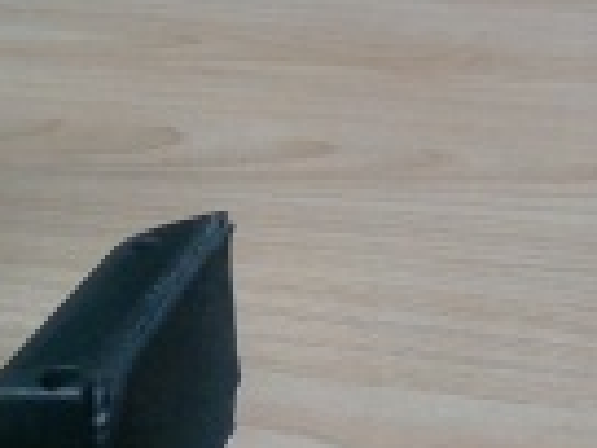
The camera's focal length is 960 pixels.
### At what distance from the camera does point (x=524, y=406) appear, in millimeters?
209 millimeters

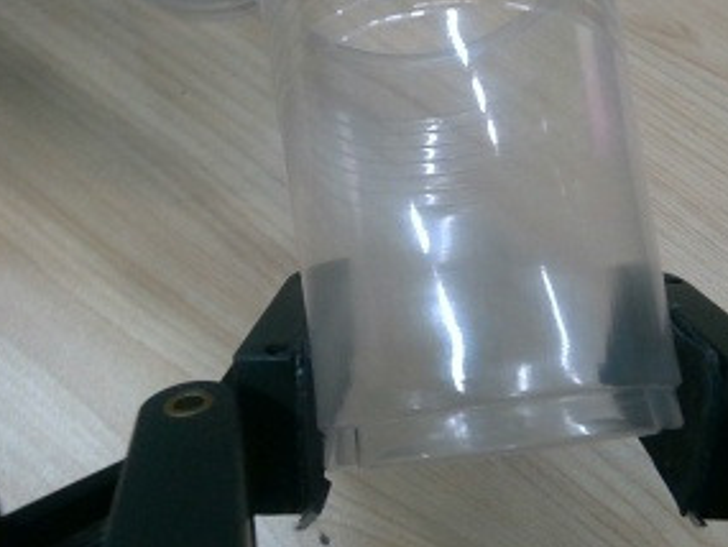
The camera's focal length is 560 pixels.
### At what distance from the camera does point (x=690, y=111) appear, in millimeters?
194 millimeters

